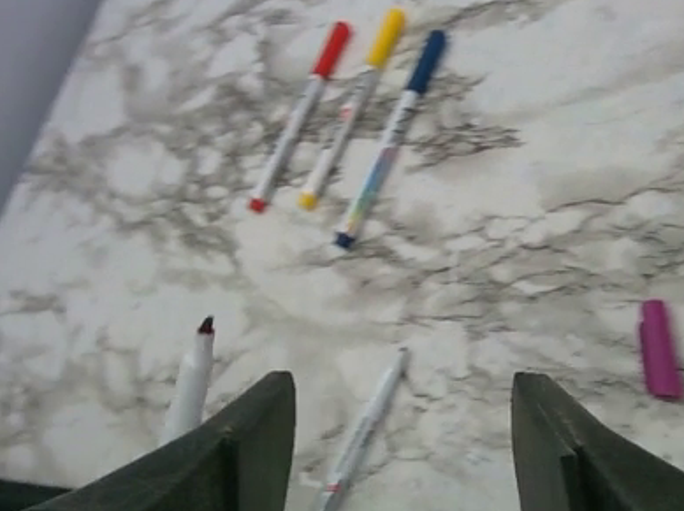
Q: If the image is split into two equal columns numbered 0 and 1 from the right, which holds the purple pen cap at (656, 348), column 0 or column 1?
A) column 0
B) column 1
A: A)
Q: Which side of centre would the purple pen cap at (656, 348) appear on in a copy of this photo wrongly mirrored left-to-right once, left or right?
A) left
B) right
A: A)
